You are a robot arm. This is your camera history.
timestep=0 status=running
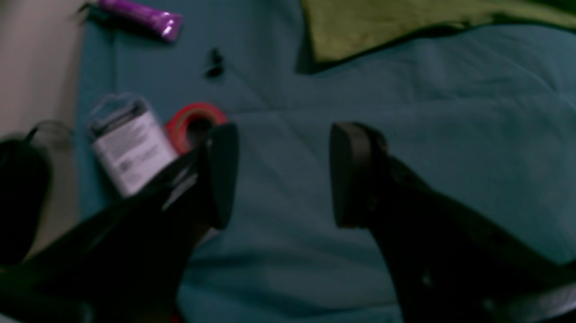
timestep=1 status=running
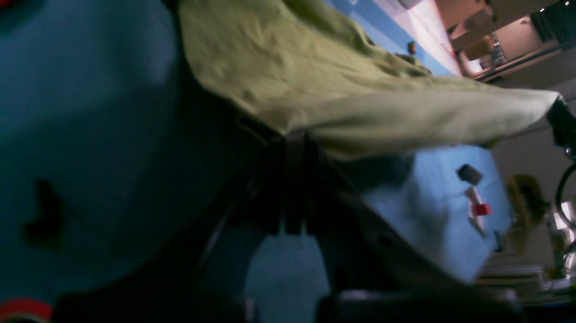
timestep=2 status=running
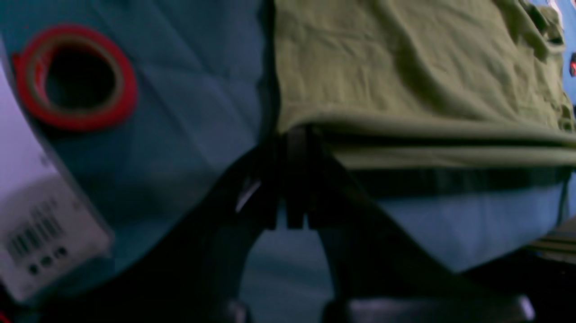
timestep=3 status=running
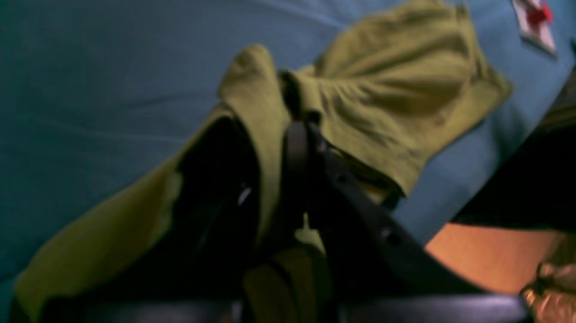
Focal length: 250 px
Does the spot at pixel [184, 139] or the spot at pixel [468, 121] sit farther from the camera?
spot at pixel [468, 121]
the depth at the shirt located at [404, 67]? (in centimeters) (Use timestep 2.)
22.2
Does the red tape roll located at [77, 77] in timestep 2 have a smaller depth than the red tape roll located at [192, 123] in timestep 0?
Yes
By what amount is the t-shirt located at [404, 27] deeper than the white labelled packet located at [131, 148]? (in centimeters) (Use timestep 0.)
4.0
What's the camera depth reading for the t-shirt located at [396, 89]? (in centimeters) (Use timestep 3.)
19.3
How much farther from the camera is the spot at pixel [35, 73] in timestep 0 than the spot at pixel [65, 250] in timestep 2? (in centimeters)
11.7
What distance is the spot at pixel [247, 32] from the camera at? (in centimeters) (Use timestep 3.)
19.9
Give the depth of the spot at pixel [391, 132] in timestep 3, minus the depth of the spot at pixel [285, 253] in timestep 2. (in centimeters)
2.6
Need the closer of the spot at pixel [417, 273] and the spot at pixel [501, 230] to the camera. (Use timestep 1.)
spot at pixel [417, 273]
